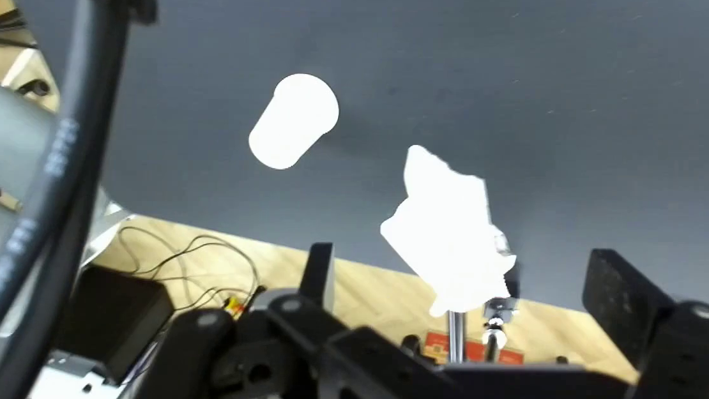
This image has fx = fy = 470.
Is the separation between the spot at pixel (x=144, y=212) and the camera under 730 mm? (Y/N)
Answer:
N
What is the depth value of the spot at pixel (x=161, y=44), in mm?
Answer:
Approximately 656 mm.
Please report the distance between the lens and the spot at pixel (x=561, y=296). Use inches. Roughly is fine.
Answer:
It's about 29 in away.
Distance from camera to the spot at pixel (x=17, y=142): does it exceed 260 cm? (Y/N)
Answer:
N
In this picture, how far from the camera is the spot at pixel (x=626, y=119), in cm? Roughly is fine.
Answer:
Maybe 53 cm.
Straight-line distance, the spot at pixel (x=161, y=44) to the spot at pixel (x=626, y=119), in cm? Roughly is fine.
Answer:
About 60 cm.
